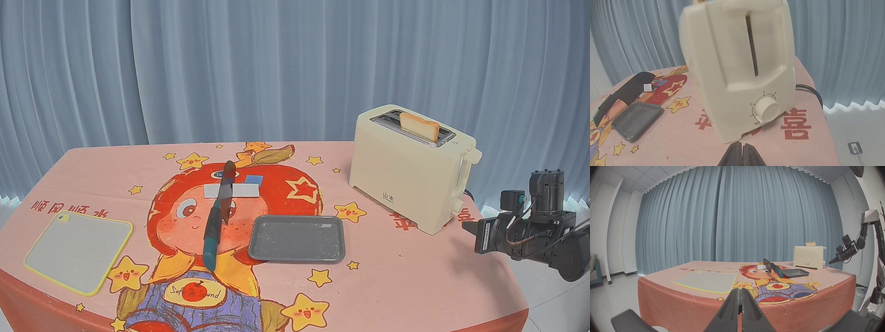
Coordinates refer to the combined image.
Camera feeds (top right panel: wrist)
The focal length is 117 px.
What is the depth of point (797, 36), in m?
0.801
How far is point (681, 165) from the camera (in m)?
0.123
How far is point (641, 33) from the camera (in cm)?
109.2
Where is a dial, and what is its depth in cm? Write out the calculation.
Pixel: (765, 109)
Opposite edges: (755, 116), (777, 101)
Apparent size = √((777 - 755)² + (116 - 101)²) = 27 px
Actual size ≈ 3.1 cm
Depth = focal length · actual size / apparent size = 117 · 3.1 / 27 = 13.4 cm
